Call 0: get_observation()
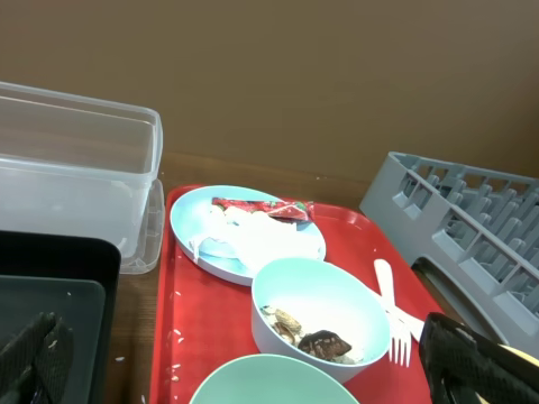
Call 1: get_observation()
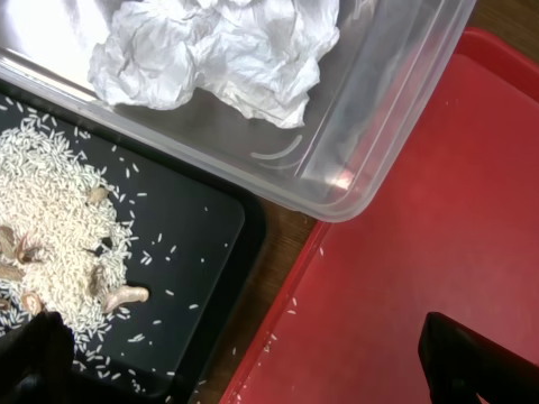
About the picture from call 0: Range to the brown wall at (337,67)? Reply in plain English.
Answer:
The brown wall at (337,67) sits about 24 inches away.
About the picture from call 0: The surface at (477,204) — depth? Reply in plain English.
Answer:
It's about 26 inches away.
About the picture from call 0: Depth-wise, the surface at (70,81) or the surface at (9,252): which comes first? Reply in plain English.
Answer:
The surface at (9,252) sits closer.
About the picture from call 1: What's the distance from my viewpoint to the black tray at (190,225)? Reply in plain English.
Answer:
Depth: 10 inches.
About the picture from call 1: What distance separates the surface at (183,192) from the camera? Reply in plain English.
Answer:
Roughly 10 inches from the viewpoint.
